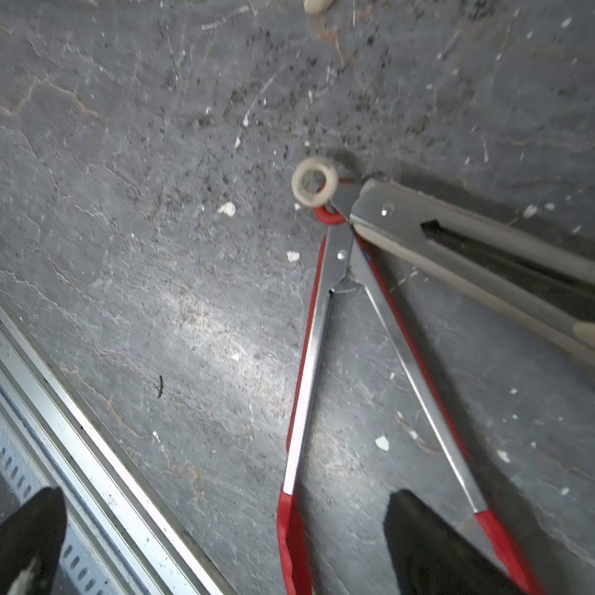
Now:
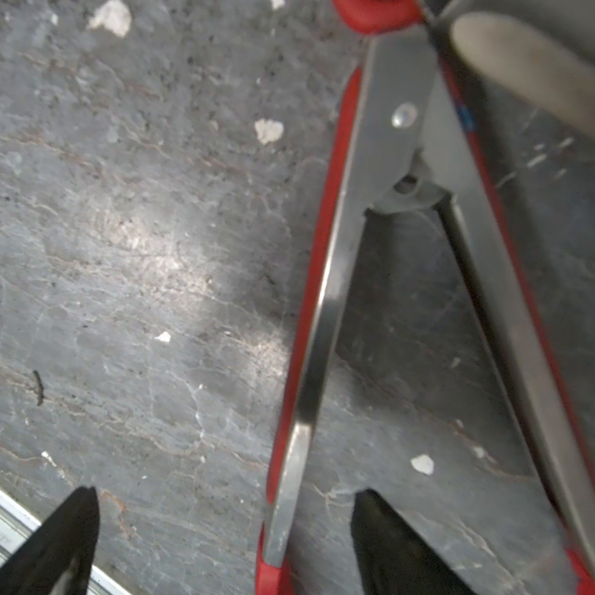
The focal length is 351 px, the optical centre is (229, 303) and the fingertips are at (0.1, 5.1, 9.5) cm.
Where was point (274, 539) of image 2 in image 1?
[286, 485]
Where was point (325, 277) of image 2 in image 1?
[313, 320]
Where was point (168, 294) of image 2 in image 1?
[240, 332]
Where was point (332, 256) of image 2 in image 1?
[316, 310]
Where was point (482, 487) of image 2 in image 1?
[419, 461]
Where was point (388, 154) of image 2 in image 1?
[336, 268]
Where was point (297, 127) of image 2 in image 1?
[305, 255]
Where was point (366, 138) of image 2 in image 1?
[328, 261]
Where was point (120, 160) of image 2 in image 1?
[223, 266]
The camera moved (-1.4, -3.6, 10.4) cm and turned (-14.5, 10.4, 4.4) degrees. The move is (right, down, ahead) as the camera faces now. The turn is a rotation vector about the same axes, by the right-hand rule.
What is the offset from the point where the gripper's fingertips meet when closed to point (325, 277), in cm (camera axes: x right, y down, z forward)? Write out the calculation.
Match in image 1: (313, 320)
Lens distortion: small
With the camera's turn undone = (313, 320) rotated by (14.5, -10.4, -4.4) degrees = (246, 227)
Parallax in x = 246 − 325 = -79 px
Pixels from centre = 246 − 229 = 17 px
Depth = (focal length × move right − pixels from centre × move ahead) ÷ parallax = (351 × (-1.4) − 17 × 10.4) ÷ (-79) = (-491.4 − 176.8) ÷ (-79) = -668.2 ÷ (-79) = 8.5 cm
Right of the camera = (x − centre x) × depth ÷ focal length = (325 − 229) × 8.5 ÷ 351 = 2.3 cm
Down from the camera = (y − centre y) × depth ÷ focal length = (277 − 303) × 8.5 ÷ 351 = -0.6 cm
Offset = (right, down, depth) − fingertips = (2.3, -0.6, 8.5) − (0.1, 5.1, 9.5) = (2.2, -5.7, -1.0) cm
Would closing now pinch that exact spot? no
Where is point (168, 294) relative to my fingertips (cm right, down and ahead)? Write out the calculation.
Match in image 1: (240, 332)
Lens distortion: small
With the camera's turn undone = (240, 332) rotated by (14.5, -10.4, -4.4) degrees = (174, 244)
Parallax in y = 244 − 294 = -50 px
Pixels from centre = 244 − 303 = -59 px
Depth = (focal length × move down − pixels from centre × move ahead) ÷ parallax = (351 × (-3.6) − (-59) × 10.4) ÷ (-50) = (-1263.6 − (-613.6)) ÷ (-50) = -650 ÷ (-50) = 13.0 cm
Right of the camera = (x − centre x) × depth ÷ focal length = (168 − 229) × 13.0 ÷ 351 = -2.3 cm
Down from the camera = (y − centre y) × depth ÷ focal length = (294 − 303) × 13.0 ÷ 351 = -0.3 cm
Offset = (right, down, depth) − fingertips = (-2.3, -0.3, 13.0) − (0.1, 5.1, 9.5) = (-2.4, -5.4, 3.5) cm
Would closing now pinch that exact spot? no
